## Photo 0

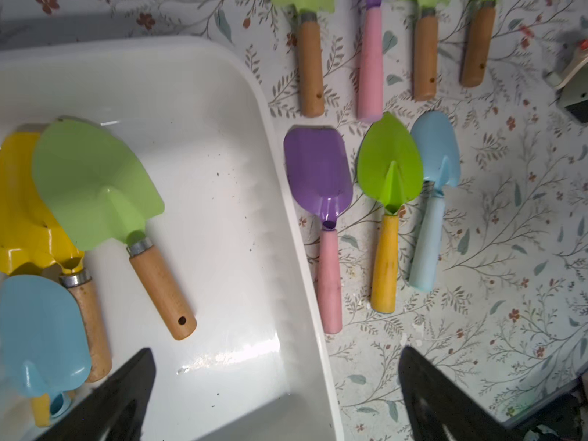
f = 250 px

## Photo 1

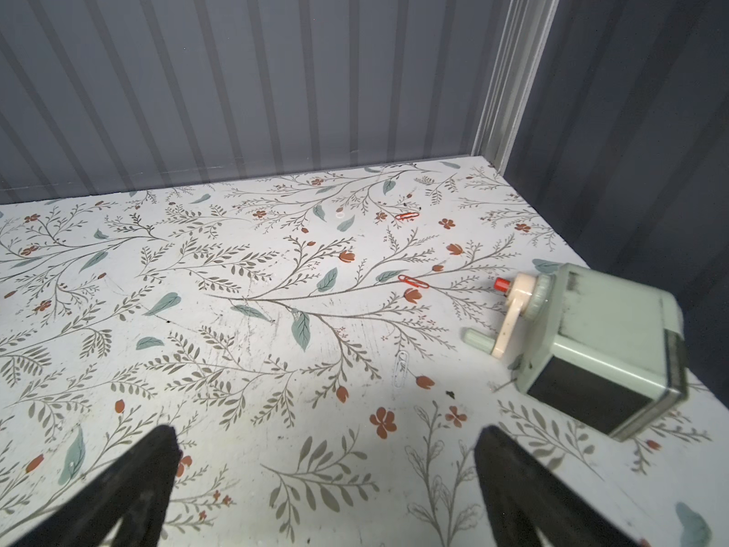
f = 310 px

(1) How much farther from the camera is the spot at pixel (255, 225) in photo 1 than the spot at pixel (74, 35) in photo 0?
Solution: 14.0 centimetres
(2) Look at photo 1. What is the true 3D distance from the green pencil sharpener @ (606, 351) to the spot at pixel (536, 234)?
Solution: 18.0 centimetres
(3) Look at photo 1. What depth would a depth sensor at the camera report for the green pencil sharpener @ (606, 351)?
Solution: 17.6 centimetres
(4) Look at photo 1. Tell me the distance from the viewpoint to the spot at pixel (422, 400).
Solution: 21.0 centimetres
